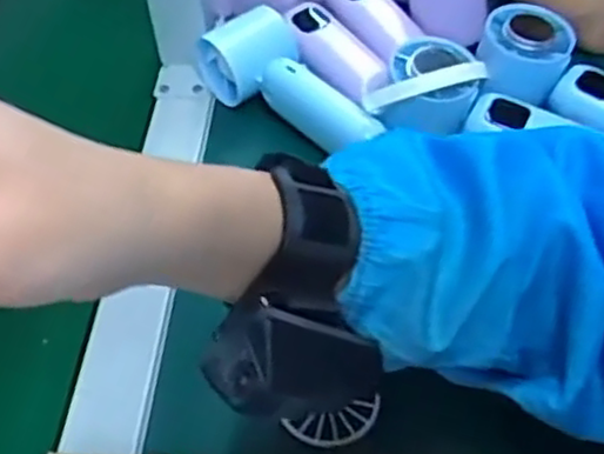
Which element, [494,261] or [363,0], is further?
[363,0]

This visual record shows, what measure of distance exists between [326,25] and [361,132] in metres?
0.109

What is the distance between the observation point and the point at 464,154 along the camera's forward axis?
12.84 inches

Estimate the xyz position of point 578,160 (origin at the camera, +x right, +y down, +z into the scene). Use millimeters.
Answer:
(115, -29, 344)

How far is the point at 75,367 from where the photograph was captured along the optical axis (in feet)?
1.066

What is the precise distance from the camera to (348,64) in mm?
537

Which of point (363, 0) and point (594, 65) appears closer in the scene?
point (594, 65)

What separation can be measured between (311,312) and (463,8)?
338mm

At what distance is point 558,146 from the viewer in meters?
0.344

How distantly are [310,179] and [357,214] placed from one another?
0.024m

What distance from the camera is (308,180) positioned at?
11.30 inches

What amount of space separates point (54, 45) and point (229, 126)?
269 millimetres

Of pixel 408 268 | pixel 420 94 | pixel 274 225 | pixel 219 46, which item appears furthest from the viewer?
pixel 219 46

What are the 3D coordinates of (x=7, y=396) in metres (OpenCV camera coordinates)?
(-0.117, 0.067, 0.313)

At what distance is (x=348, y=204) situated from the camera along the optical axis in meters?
0.299

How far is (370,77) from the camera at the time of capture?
532mm

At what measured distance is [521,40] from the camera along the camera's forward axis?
494mm

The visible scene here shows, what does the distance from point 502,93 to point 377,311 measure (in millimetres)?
235

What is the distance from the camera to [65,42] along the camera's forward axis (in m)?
0.729

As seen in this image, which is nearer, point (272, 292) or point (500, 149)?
point (272, 292)

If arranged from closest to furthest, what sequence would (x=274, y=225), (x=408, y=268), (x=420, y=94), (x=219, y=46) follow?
1. (x=274, y=225)
2. (x=408, y=268)
3. (x=420, y=94)
4. (x=219, y=46)

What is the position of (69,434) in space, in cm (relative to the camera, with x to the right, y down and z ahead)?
(-12.6, 11.1, 43.3)

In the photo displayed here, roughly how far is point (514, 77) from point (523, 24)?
0.044 m
